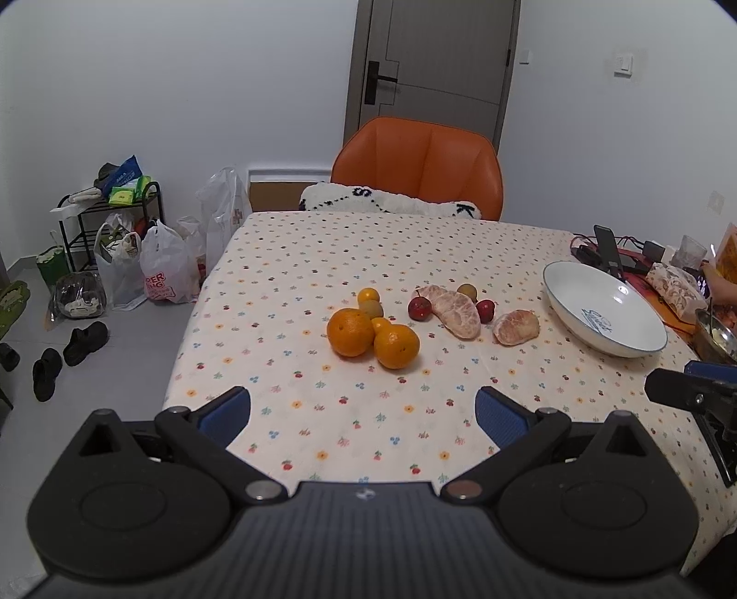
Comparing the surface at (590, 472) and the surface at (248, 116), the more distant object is the surface at (248, 116).
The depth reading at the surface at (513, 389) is twenty-nine centimetres.
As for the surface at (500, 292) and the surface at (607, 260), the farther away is the surface at (607, 260).
